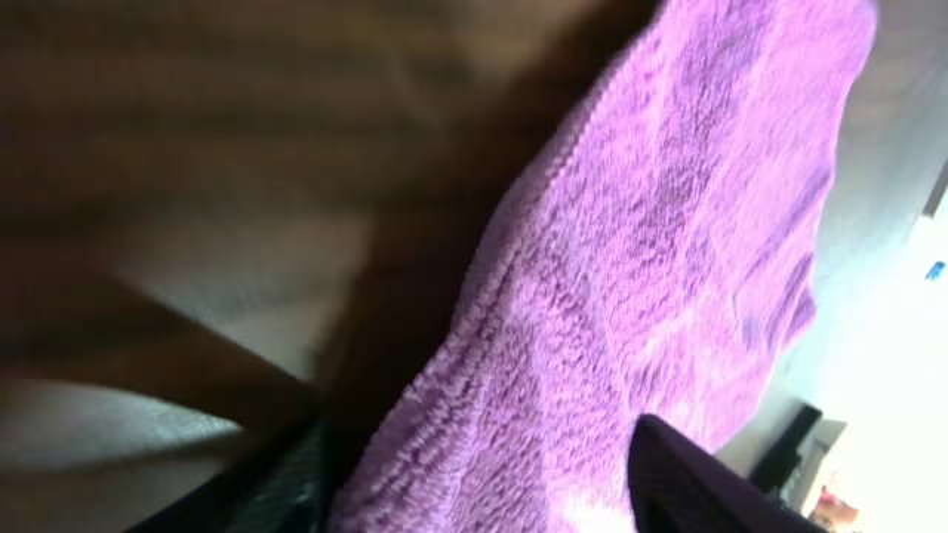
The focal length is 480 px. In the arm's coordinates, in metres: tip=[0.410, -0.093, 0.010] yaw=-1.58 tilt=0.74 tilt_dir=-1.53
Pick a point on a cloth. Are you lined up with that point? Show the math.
Cloth: pixel (633, 310)
Spot straight below the gripper: (451, 420)
Error right in the image ≈ 0.076 m
Error up in the image ≈ -0.003 m
Image right, in the arm's axes = (cos(yaw), sin(yaw)) = (cos(-1.58), sin(-1.58)) = (-0.009, -1.000)
Image up, in the arm's axes = (-sin(yaw), cos(yaw)) = (1.000, -0.009)
Move = error right × image right + error up × image up = 0.076 × (-0.009, -1.000) + (-0.003) × (1.000, -0.009) = (-0.004, -0.076) m
New position = tip + move = (0.410, -0.093) + (-0.004, -0.076) = (0.406, -0.169) m
Length of the move = √((-0.004)² + (-0.076)²) = 0.076 m
Lined up (within 0.02 m)? 0.076 ≥ 0.02, so no
